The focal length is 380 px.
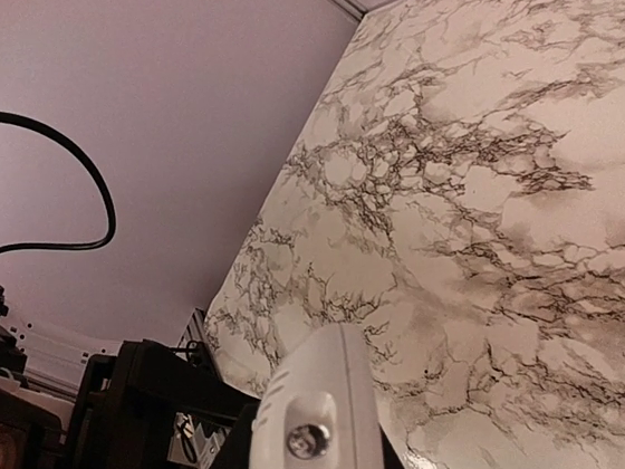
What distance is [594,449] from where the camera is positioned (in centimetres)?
15.5

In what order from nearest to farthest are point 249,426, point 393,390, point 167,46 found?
point 249,426 → point 393,390 → point 167,46

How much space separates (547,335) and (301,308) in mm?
298

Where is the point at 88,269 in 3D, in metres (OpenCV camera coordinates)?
(-0.427, 0.070, 0.649)

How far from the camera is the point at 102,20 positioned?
55.1cm

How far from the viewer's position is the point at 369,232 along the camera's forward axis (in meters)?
0.414

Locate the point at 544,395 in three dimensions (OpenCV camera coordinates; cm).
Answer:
(14.6, 10.1, 19.8)

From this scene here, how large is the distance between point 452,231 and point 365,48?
1.473ft

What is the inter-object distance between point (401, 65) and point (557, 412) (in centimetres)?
47.1

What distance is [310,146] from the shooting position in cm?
63.6

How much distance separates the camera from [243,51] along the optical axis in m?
0.679

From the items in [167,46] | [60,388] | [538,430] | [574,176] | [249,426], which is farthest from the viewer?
[60,388]

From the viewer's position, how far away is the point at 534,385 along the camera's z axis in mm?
206

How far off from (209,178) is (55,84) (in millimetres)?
348

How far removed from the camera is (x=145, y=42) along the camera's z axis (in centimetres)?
59.7

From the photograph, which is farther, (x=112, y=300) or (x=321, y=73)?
(x=321, y=73)

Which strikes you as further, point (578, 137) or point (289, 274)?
point (289, 274)

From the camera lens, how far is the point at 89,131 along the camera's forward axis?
59.3cm

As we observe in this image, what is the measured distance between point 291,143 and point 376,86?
0.872 feet

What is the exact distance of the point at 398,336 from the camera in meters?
0.320

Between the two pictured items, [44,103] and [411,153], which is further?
[44,103]

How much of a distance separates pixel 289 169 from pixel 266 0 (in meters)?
0.360

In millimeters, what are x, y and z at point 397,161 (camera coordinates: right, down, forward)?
(97, -82, 423)
